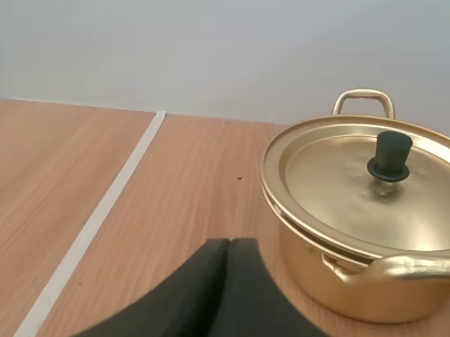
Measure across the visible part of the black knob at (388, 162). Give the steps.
Real size ≈ 3.4 cm
Endpoints: (387, 182), (392, 131)
Size in the image = √((392 - 387)² + (182 - 131)²) = 51 px
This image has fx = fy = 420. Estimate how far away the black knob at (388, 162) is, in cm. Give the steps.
Distance = focal length × real size / size in the image = 420 × 3.4 / 51 = 28.0 cm
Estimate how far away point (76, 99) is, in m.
0.491
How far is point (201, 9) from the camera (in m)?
0.430
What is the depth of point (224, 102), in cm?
48.4
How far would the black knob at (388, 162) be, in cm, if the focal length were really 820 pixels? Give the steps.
Distance = focal length × real size / size in the image = 820 × 3.4 / 51 = 54.7 cm
